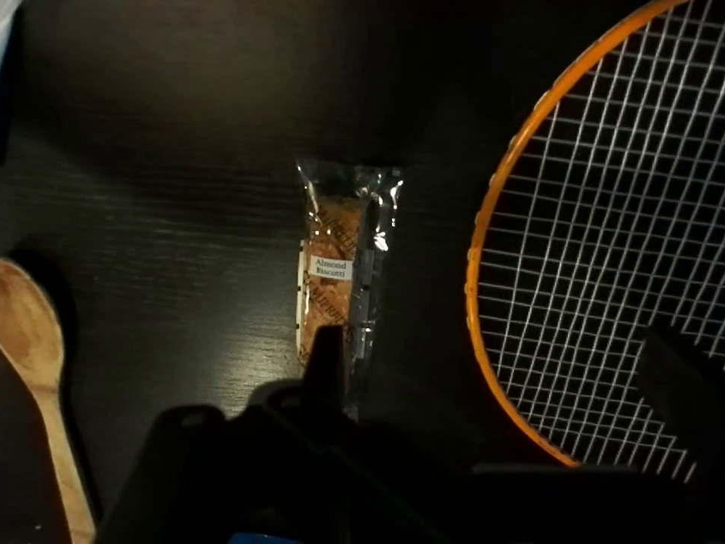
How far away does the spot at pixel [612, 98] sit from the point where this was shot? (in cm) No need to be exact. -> 23 cm.
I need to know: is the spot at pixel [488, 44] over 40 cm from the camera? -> No.
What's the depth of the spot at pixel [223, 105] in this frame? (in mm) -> 263 mm.
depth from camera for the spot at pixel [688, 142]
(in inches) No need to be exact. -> 9 in.
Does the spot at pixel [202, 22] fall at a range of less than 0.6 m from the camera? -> Yes.
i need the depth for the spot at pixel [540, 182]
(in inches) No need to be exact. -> 10 in.
